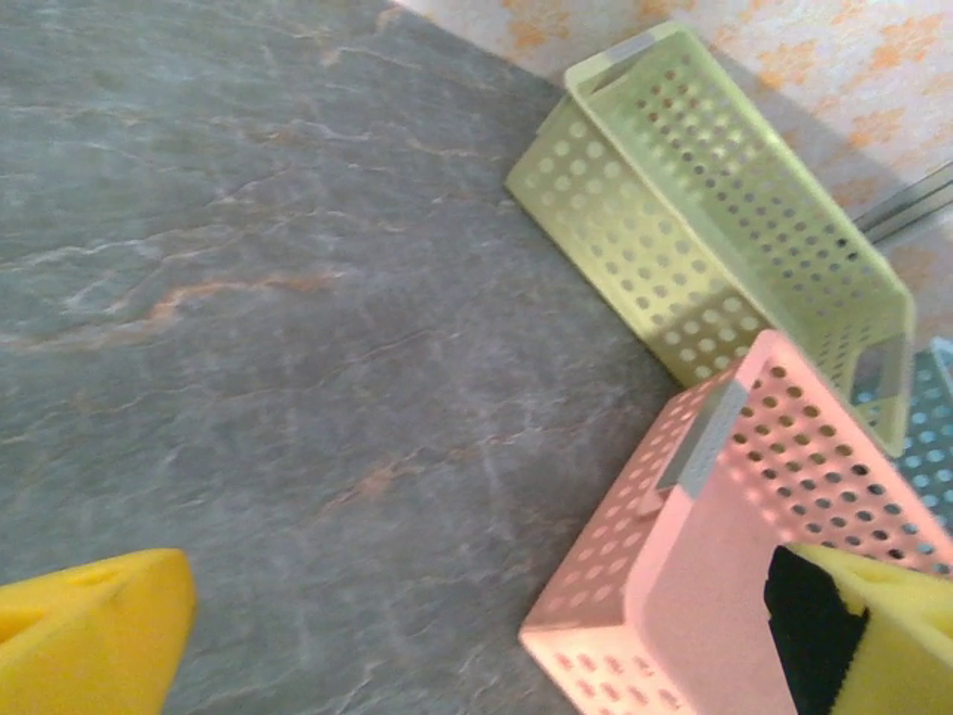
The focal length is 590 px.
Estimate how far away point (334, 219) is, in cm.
29.8
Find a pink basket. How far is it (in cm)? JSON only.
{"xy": [755, 462], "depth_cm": 36.7}
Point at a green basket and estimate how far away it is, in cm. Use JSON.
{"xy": [693, 201], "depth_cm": 50.7}
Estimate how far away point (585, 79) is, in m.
0.335
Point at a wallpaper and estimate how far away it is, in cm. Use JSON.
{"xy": [849, 75], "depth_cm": 50.2}
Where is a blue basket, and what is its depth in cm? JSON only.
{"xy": [925, 462], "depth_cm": 43.5}
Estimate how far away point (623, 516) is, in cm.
27.0
